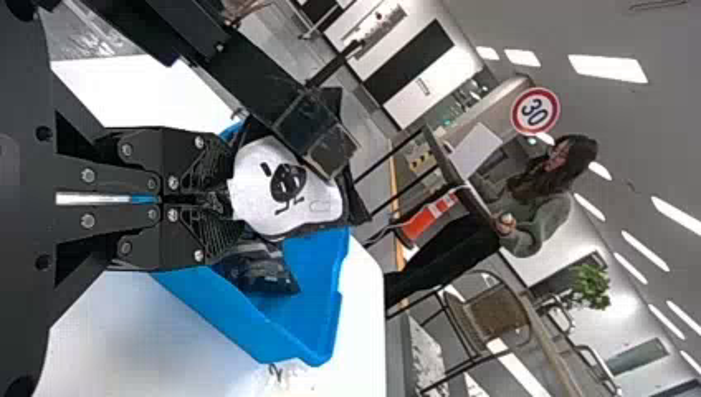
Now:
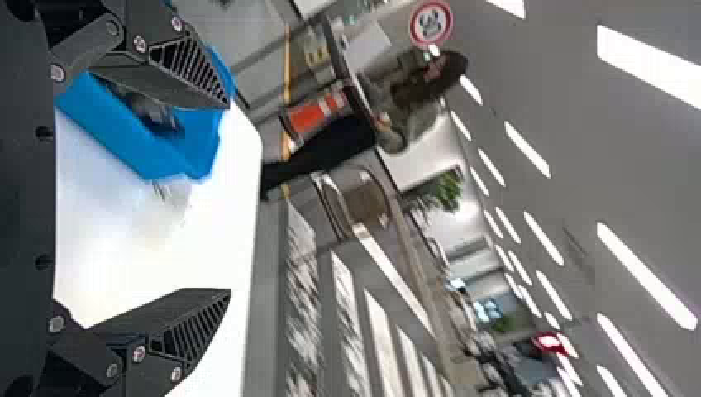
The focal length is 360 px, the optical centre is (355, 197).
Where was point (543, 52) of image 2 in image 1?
[683, 112]
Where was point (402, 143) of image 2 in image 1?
[532, 242]
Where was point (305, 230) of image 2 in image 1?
[430, 347]
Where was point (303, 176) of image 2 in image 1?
[423, 291]
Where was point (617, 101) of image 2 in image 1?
out of view
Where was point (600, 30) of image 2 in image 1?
out of view
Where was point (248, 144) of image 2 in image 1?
[369, 281]
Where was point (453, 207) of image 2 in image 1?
[603, 303]
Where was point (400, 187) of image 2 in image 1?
[528, 283]
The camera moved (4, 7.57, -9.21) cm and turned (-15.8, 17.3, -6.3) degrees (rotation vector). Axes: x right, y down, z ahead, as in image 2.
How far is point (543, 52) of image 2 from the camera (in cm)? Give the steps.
Same point in image 1: (683, 112)
Lens distortion: small
With the camera's turn undone = (683, 112) rotated by (15.8, -17.3, 6.3) degrees = (551, 55)
Parallax in x = 551 - 543 = 8 px, too small to triangulate
Depth ~ 349.6 cm
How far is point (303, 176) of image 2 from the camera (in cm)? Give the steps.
Same point in image 1: (423, 291)
Lens distortion: small
With the camera's turn undone = (423, 291) rotated by (15.8, -17.3, 6.3) degrees = (308, 189)
Parallax in y = 189 - 176 = 13 px
Pixels from centre = 189 - 197 = -8 px
Depth = (focal length * move down - pixels from centre * move ahead) / parallax = (360 * 7.57 - (-8) * (-9.21)) / 13 = (2725.2 - 73.68) / 13 = 2651.52 / 13 = 204.0 cm
